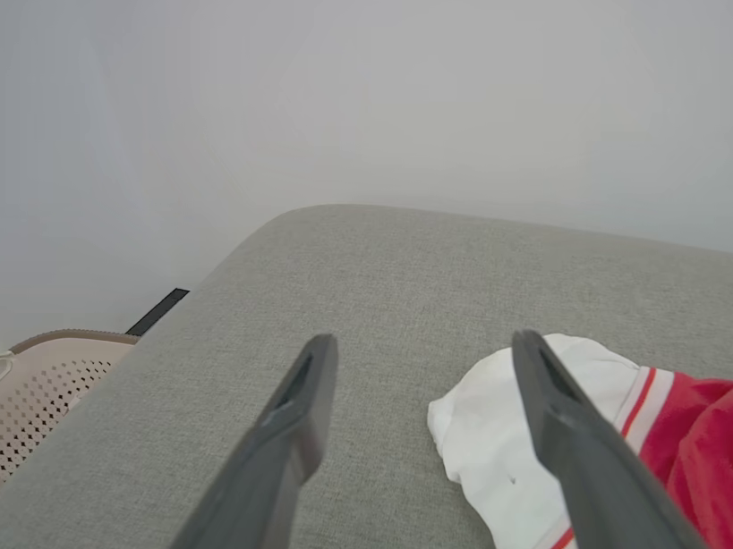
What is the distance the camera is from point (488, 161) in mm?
560

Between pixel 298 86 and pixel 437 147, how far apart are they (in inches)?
7.66

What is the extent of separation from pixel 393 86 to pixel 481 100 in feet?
0.364

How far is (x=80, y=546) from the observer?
231mm

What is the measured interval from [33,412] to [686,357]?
29.69 inches

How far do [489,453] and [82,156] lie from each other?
715 mm

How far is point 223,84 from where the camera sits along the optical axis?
61.3 cm

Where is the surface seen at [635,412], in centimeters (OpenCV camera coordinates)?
(14.4, 7.5, 21.6)

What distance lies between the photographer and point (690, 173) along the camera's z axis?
19.20 inches

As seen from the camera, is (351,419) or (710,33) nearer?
(351,419)

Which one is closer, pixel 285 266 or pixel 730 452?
pixel 730 452

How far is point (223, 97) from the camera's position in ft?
2.049

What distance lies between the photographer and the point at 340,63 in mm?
548

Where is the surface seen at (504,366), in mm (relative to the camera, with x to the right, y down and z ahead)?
(76, 51, 234)

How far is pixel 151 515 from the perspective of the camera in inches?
9.32

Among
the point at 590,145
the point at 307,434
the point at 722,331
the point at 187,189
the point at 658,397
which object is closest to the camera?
the point at 307,434

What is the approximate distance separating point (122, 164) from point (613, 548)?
0.833 meters

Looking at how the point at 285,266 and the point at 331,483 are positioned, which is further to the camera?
the point at 285,266

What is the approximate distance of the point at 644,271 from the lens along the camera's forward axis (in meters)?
0.342

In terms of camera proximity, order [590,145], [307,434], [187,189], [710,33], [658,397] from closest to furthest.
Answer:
[307,434]
[658,397]
[710,33]
[590,145]
[187,189]

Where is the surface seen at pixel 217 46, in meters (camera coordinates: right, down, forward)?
(-0.189, -0.291, 0.585)

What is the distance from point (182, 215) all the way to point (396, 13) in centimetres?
48.5

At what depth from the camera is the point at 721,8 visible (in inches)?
15.36
